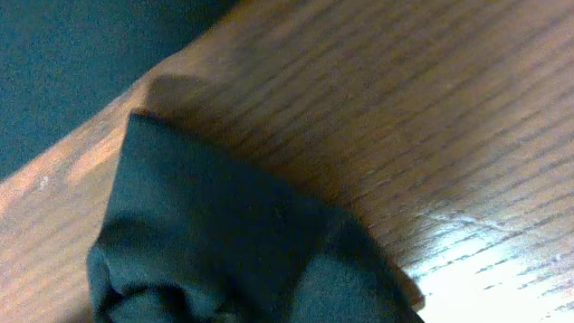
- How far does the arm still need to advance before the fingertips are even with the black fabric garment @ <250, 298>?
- 1.2 cm or so.
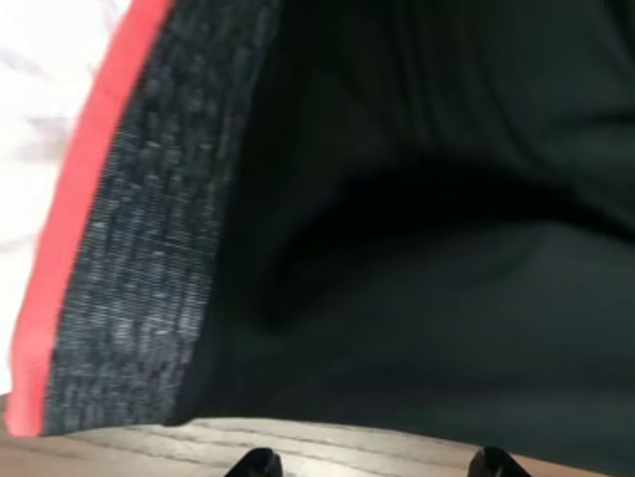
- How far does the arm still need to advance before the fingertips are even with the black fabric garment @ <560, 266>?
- 16.2 cm or so.
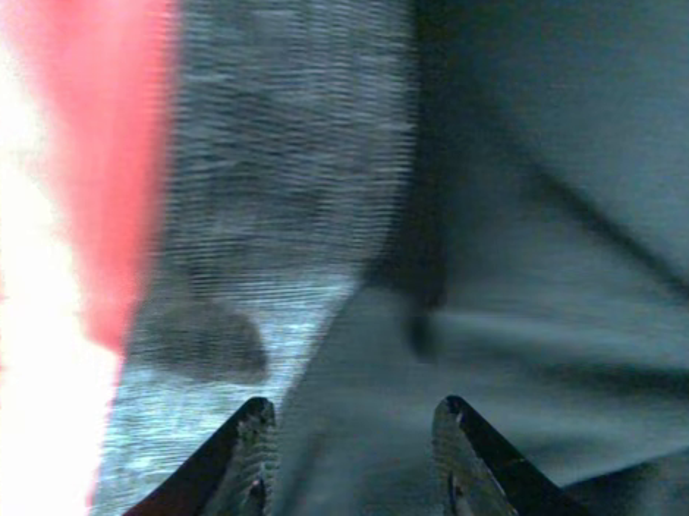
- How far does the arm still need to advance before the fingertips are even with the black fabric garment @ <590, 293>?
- 3.3 cm or so.
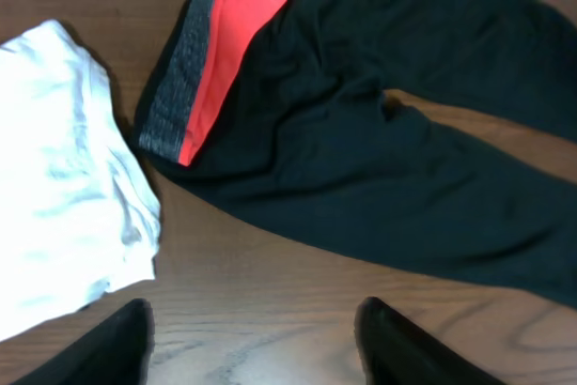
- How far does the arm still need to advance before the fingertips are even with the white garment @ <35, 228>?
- 13.9 cm or so.
